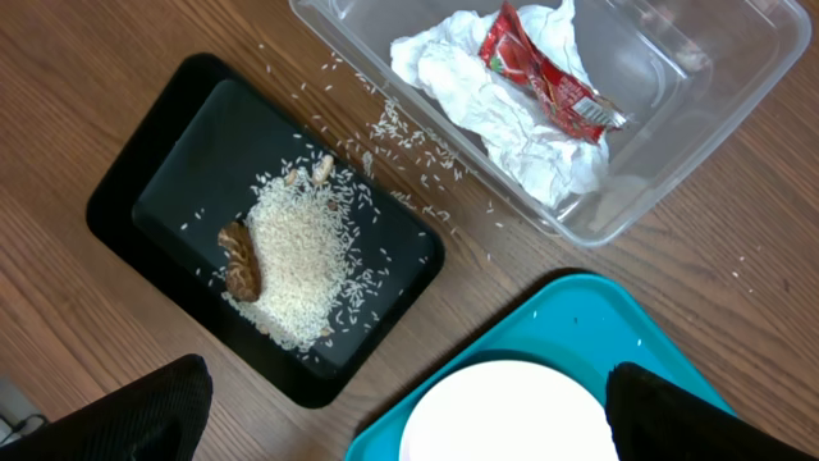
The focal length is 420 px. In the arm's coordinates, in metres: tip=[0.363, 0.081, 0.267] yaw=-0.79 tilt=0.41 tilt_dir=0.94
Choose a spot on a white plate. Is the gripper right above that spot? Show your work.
White plate: pixel (507, 410)
Spot straight below the gripper: (431, 257)
Offset right in the picture ≈ 0.068 m
Offset up in the picture ≈ -0.133 m
Picture right, in the arm's axes = (cos(yaw), sin(yaw)) = (cos(-0.79), sin(-0.79)) = (0.704, -0.710)
Picture up, in the arm's axes = (-sin(yaw), cos(yaw)) = (0.710, 0.704)
Move = offset right × picture right + offset up × picture up = 0.068 × (0.704, -0.710) + (-0.133) × (0.710, 0.704) = (-0.047, -0.142) m
Goal = tip + move = (0.363, 0.081) + (-0.047, -0.142) = (0.316, -0.061) m
Distance to move = √((-0.047)² + (-0.142)²) = 0.150 m
Lined up (within 0.02 m)? 0.150 ≥ 0.02, so no
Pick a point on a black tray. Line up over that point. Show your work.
Black tray: pixel (197, 153)
Spot straight below the gripper: (431, 257)
Offset right in the picture ≈ -0.215 m
Offset up in the picture ≈ 0.090 m
Picture right, in the arm's axes = (cos(yaw), sin(yaw)) = (cos(-0.79), sin(-0.79)) = (0.704, -0.710)
Picture up, in the arm's axes = (-sin(yaw), cos(yaw)) = (0.710, 0.704)
Move = offset right × picture right + offset up × picture up = -0.215 × (0.704, -0.710) + 0.090 × (0.710, 0.704) = (-0.087, 0.216) m
Goal = tip + move = (0.363, 0.081) + (-0.087, 0.216) = (0.276, 0.297) m
Distance to move = √((-0.087)² + 0.216²) = 0.233 m
Lined up to begin with (within 0.02 m)? 0.233 ≥ 0.02, so no
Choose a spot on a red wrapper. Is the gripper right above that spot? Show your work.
Red wrapper: pixel (581, 113)
Spot straight below the gripper: (431, 257)
Offset right in the picture ≈ 0.108 m
Offset up in the picture ≈ 0.112 m
Picture right, in the arm's axes = (cos(yaw), sin(yaw)) = (cos(-0.79), sin(-0.79)) = (0.704, -0.710)
Picture up, in the arm's axes = (-sin(yaw), cos(yaw)) = (0.710, 0.704)
Move = offset right × picture right + offset up × picture up = 0.108 × (0.704, -0.710) + 0.112 × (0.710, 0.704) = (0.156, 0.002) m
Goal = tip + move = (0.363, 0.081) + (0.156, 0.002) = (0.519, 0.083) m
Distance to move = √(0.156² + 0.002²) = 0.156 m
Lined up (within 0.02 m)? 0.156 ≥ 0.02, so no
